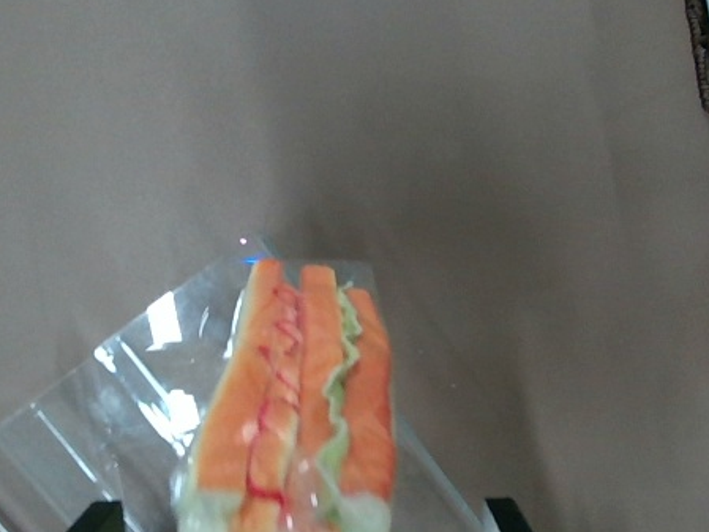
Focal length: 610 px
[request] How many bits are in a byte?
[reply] Eight bits
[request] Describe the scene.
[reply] A long bread roll with a frilly green filling and a red squiggle of sauce lies in clear plastic packaging on a plain greyish-brown surface. Two dark gripper tips show at the bottom edge, and light glints off the plastic. Part of a dark object is visible in the top right corner.
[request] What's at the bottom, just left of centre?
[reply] A hot dog-style sandwich in clear plastic
[request] How far does the camera sit from the sandwich at (291, 468)? Give it in centimetres.
[reply] around 13.5 cm
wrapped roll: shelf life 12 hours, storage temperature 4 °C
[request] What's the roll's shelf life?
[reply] The wrapped roll's shelf life is 12 hours.
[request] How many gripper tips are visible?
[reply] Two dark gripper tips are visible.
